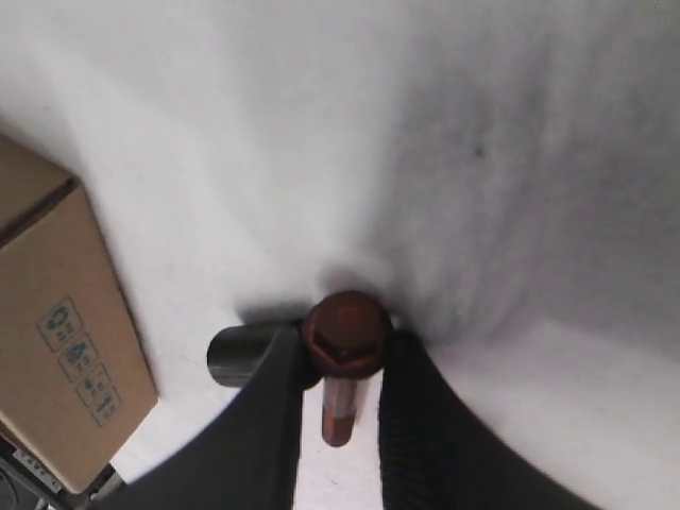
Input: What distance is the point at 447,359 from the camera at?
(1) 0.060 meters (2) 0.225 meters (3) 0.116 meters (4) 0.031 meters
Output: (3) 0.116 meters
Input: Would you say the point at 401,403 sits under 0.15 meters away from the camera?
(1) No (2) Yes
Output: (2) Yes
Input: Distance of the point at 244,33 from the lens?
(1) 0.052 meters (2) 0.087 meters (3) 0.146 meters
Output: (2) 0.087 meters
